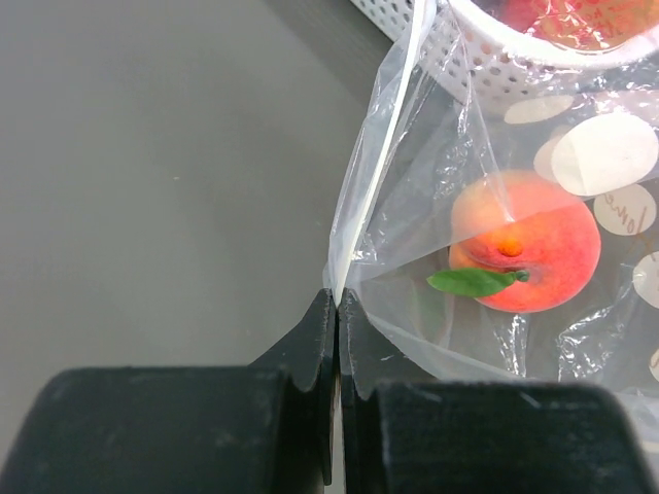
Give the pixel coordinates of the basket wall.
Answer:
(484, 46)

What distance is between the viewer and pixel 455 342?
0.851ft

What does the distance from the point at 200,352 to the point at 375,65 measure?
0.233 m

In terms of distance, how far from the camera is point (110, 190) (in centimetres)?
25.9

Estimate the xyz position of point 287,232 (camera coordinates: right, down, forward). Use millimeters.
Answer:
(-30, -10, 255)

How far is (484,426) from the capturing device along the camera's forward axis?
32mm

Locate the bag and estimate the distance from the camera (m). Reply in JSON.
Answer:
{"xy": [463, 319], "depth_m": 0.259}

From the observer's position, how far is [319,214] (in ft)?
0.850

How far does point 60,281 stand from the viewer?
0.240 m

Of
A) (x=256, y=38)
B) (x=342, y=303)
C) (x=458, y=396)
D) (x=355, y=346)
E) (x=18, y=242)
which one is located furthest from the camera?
(x=256, y=38)

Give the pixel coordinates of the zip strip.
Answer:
(383,154)

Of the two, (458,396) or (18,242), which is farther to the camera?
(18,242)

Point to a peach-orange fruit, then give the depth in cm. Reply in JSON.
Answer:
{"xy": [527, 252], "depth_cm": 21.3}

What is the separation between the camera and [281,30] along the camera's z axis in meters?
0.304

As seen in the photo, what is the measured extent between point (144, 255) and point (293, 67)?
0.556 feet

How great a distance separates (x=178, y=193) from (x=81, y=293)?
83mm

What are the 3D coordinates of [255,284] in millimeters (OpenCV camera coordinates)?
(-48, 22, 244)

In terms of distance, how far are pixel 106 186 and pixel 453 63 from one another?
9.45 inches

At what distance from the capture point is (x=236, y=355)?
0.231 meters

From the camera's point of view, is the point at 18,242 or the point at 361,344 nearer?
the point at 361,344

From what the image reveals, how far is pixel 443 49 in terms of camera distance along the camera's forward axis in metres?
0.260
